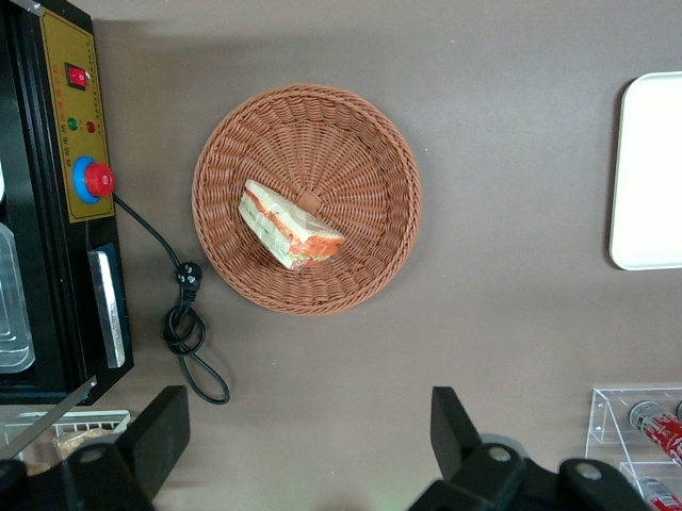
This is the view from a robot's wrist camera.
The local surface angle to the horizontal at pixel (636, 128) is 1 degree.
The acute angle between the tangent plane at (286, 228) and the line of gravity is 47 degrees.
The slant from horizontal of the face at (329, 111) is 58 degrees.
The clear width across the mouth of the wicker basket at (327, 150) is 273 millimetres.
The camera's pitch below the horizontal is 79 degrees.
